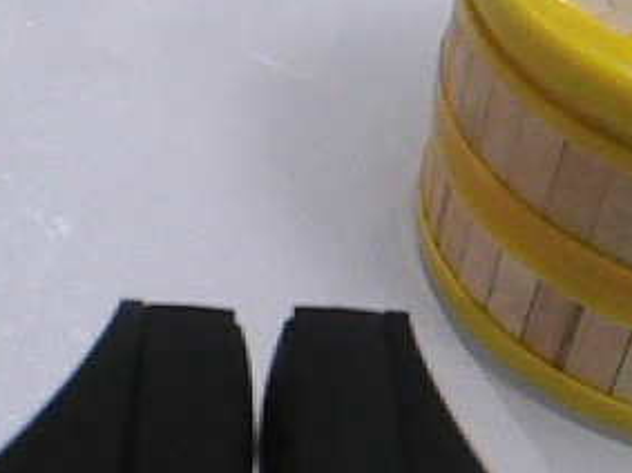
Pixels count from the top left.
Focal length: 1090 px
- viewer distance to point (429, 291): 45.4 cm
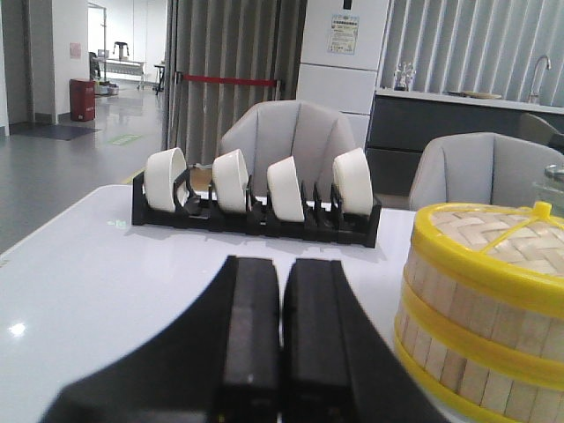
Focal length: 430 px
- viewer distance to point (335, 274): 10.6 cm
